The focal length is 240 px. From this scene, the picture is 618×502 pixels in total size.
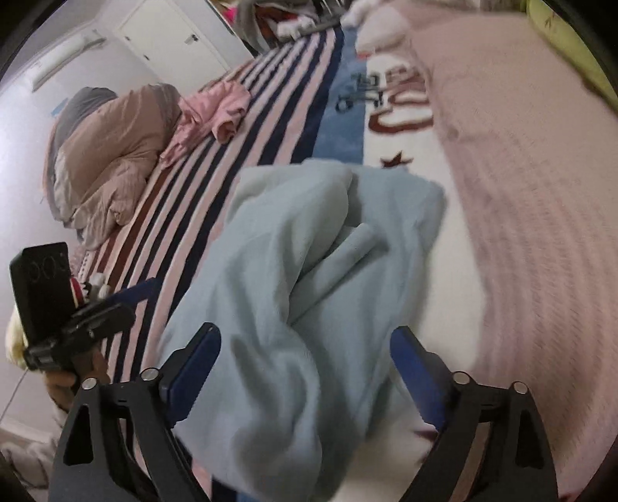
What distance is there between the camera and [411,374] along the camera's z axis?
80mm

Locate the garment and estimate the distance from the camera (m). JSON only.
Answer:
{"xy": [309, 290], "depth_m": 0.151}

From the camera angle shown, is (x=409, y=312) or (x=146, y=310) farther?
(x=146, y=310)

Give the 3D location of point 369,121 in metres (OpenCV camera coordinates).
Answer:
(0.086, -0.181, 0.260)

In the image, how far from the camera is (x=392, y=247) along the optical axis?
16.0cm

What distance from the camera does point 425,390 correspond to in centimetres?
6.8

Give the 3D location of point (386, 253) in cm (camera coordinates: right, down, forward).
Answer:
(5.8, -0.6, 15.9)

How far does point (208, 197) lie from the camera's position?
1.135 ft

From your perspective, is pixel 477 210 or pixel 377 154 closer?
pixel 477 210

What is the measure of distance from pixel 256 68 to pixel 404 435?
3.355 ft

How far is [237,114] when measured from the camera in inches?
16.06

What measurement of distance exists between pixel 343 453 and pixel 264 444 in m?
0.05

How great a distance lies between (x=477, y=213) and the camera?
0.466 feet

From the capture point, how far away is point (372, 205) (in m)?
0.18

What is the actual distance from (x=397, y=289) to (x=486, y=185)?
10.7cm

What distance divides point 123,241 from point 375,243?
1.887ft

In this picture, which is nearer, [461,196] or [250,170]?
[461,196]

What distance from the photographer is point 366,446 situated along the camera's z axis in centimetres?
12.0
